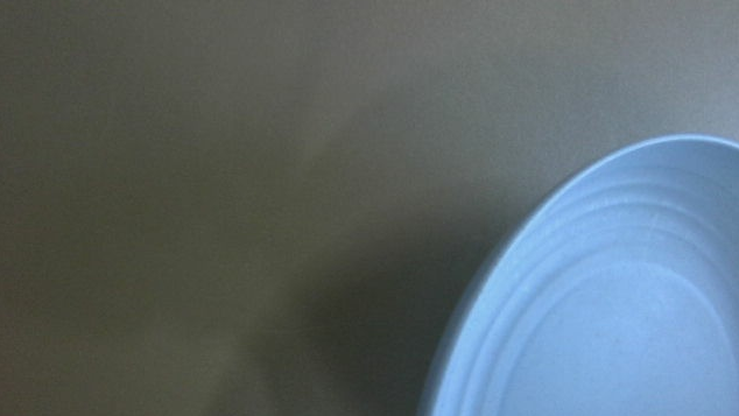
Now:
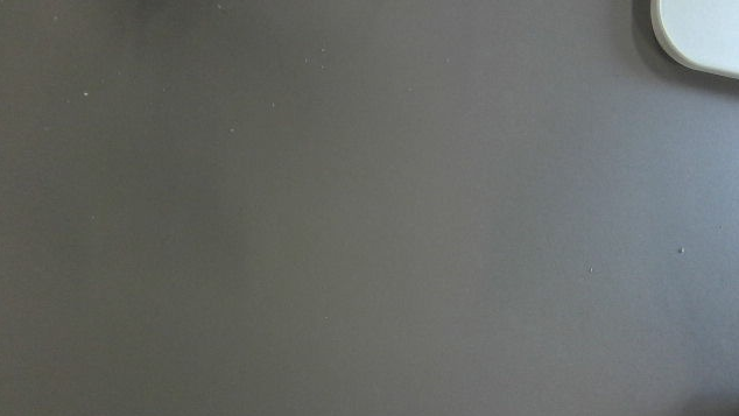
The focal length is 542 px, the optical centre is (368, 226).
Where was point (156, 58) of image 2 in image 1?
out of view
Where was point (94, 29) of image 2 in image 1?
out of view
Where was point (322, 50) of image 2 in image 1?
out of view
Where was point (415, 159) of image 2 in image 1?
out of view
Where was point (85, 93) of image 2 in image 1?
out of view
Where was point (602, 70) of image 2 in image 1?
out of view
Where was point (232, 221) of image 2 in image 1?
out of view
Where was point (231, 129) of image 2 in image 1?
out of view
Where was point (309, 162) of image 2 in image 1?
out of view
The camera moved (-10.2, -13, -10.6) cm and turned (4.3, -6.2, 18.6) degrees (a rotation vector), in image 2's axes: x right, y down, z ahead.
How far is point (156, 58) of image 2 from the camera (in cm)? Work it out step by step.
In image 1: out of view, so can't triangulate
Depth by eye ≈ 27.5 cm
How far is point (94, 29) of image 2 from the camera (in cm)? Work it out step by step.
In image 1: out of view, so can't triangulate
Depth by eye ≈ 27.0 cm
